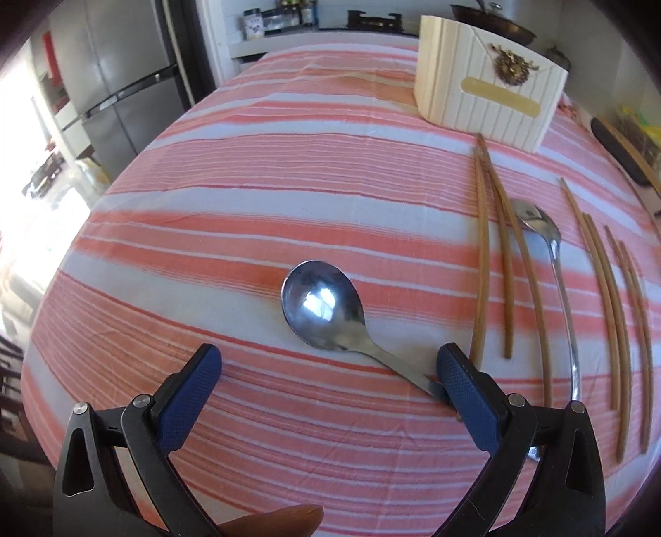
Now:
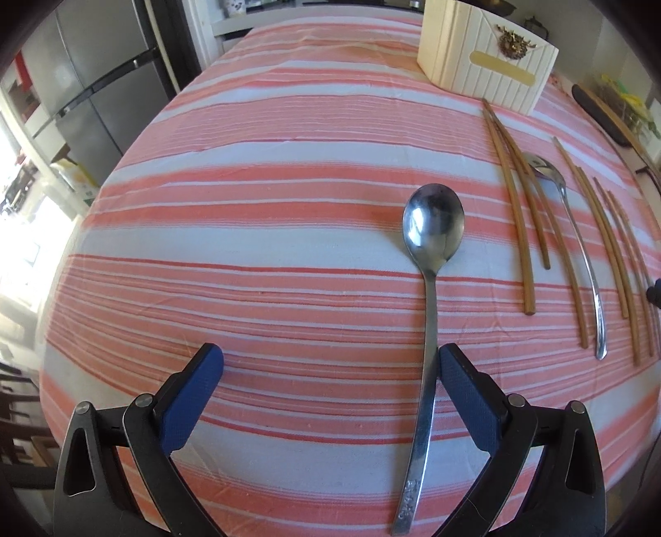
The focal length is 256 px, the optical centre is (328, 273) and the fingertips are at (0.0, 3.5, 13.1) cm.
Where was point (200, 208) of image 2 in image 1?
[147, 252]
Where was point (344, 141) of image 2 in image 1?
[288, 189]
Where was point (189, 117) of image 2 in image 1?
[169, 151]
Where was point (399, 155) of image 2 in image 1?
[342, 207]
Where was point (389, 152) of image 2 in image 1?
[332, 202]
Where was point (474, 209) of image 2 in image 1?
[415, 278]
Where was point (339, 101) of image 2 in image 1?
[303, 141]
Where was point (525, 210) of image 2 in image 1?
[495, 276]
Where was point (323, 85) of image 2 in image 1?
[295, 122]
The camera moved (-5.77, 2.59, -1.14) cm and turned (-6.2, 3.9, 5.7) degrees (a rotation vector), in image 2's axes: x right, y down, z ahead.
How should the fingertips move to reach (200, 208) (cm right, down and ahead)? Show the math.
Match in image 1: (147, 252)
Lens distortion: too large to triangulate
Depth by eye ≈ 14.7 cm
Right of the camera ≈ -8.2 cm
Down from the camera ≈ -4.2 cm
From the fingertips = (right, down, depth) - fingertips = (-8.2, -4.2, 14.7) - (0.0, 3.5, 13.1) = (-8.2, -7.7, 1.6) cm
Would the fingertips close on that exact spot? no
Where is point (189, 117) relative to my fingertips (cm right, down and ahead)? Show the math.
Match in image 1: (169, 151)
Lens distortion: too large to triangulate
Depth by eye ≈ 20.7 cm
Right of the camera ≈ -15.0 cm
Down from the camera ≈ -16.8 cm
From the fingertips = (right, down, depth) - fingertips = (-15.0, -16.8, 20.7) - (0.0, 3.5, 13.1) = (-15.0, -20.3, 7.6) cm
Would the fingertips close on that exact spot? no
